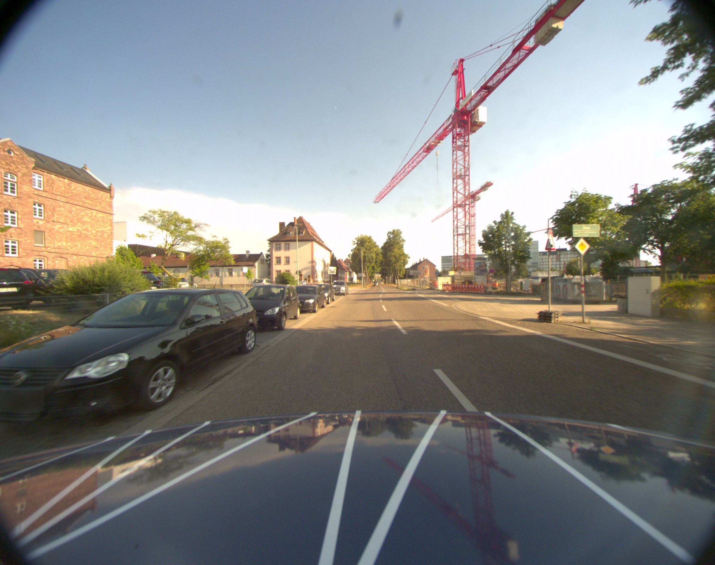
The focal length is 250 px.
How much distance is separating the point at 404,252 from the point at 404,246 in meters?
8.58

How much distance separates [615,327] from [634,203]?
26501 mm

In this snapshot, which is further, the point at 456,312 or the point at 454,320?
the point at 456,312

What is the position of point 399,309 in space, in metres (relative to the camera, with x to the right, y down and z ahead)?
(2.22, 1.36, 13.97)

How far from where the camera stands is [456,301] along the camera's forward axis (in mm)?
18243

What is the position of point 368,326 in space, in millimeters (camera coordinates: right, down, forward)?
(344, 1527, 9261)

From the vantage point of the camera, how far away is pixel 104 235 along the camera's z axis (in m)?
42.3

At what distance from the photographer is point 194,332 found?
3.72m

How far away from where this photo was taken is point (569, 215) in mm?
17593

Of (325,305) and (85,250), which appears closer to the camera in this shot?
(325,305)

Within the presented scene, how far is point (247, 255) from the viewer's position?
64673 mm

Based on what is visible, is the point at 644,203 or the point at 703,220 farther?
the point at 644,203

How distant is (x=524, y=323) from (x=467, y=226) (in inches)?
1345

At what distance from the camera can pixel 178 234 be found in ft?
39.2

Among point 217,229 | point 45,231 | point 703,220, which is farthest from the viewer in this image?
point 45,231

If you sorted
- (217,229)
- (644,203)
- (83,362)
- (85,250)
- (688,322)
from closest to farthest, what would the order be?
1. (83,362)
2. (688,322)
3. (217,229)
4. (644,203)
5. (85,250)

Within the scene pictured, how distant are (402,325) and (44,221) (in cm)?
5292

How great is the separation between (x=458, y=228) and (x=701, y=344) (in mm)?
34786

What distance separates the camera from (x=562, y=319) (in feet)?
30.4

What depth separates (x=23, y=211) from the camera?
32.3m

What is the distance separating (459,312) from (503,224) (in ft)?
71.4

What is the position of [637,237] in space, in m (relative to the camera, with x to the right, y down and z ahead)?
(25.13, -4.31, 22.67)

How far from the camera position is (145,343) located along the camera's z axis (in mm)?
3287
